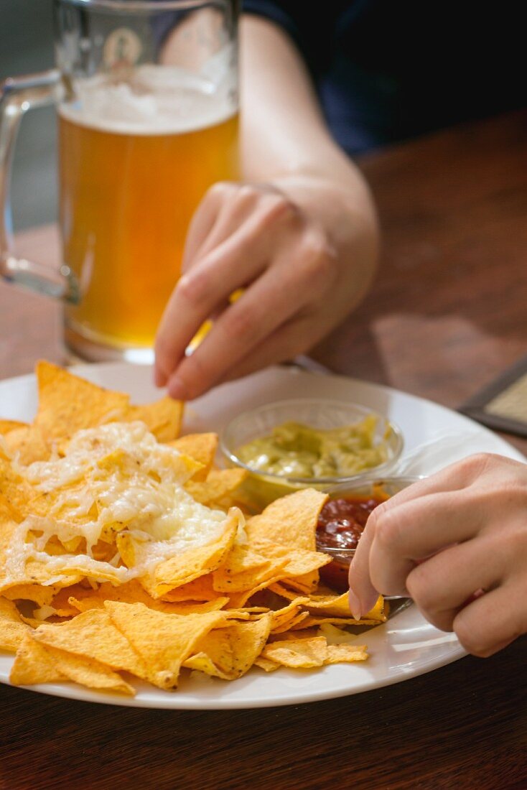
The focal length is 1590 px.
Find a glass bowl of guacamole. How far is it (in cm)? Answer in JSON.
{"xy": [309, 445], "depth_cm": 69.0}
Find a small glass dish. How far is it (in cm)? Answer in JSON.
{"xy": [312, 419], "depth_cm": 71.3}
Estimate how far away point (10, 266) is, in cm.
77.9
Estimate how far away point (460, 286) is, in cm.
87.3
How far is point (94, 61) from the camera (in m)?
0.749
